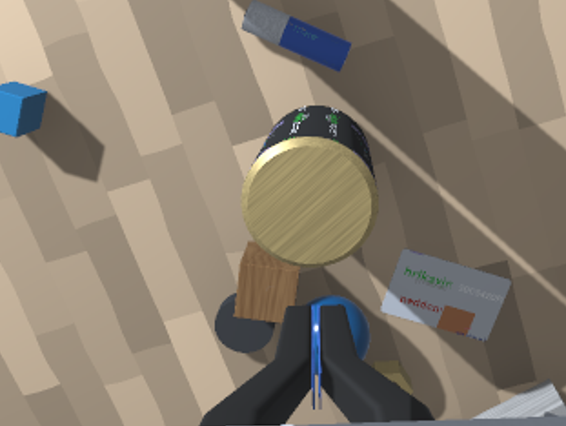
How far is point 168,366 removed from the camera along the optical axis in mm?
490

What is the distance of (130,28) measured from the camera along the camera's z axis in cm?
40.4

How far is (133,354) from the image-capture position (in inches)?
19.24

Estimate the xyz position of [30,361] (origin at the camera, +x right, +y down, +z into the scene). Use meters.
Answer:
(-0.196, 0.114, 0.499)

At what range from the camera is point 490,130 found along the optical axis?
0.404 m

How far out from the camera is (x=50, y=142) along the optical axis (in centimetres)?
43.7

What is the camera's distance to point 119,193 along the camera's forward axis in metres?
0.445

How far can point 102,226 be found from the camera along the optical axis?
45.5 centimetres

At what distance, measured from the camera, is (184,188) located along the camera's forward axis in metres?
0.439
